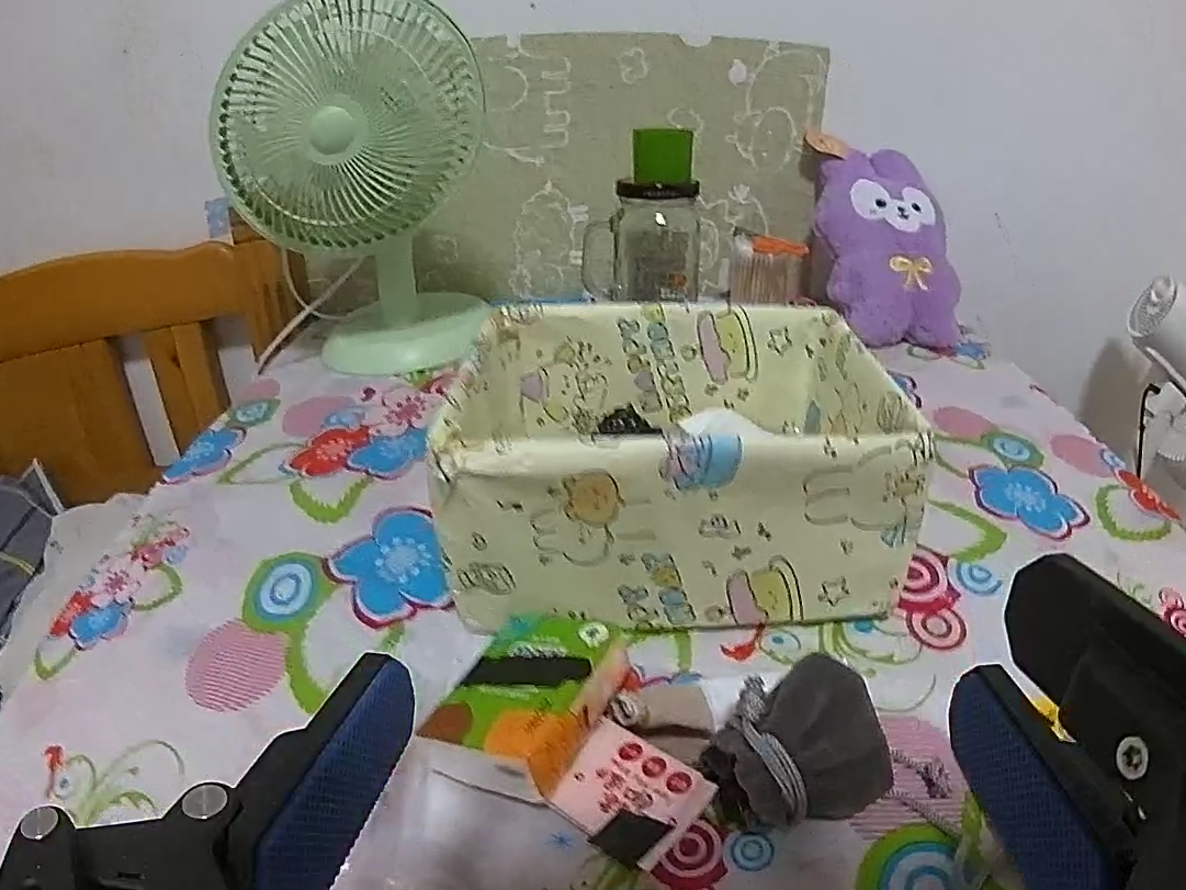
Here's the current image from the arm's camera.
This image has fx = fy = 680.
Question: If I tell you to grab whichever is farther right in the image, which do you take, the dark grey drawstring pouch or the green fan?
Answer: the dark grey drawstring pouch

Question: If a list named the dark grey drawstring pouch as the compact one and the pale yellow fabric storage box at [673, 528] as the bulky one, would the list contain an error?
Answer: no

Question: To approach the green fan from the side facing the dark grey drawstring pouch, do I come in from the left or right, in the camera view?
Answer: right

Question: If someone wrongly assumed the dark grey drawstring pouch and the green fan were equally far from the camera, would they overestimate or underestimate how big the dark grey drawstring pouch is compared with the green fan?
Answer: overestimate

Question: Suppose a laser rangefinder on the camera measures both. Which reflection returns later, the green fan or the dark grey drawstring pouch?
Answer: the green fan

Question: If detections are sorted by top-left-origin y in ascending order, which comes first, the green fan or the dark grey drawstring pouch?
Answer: the green fan

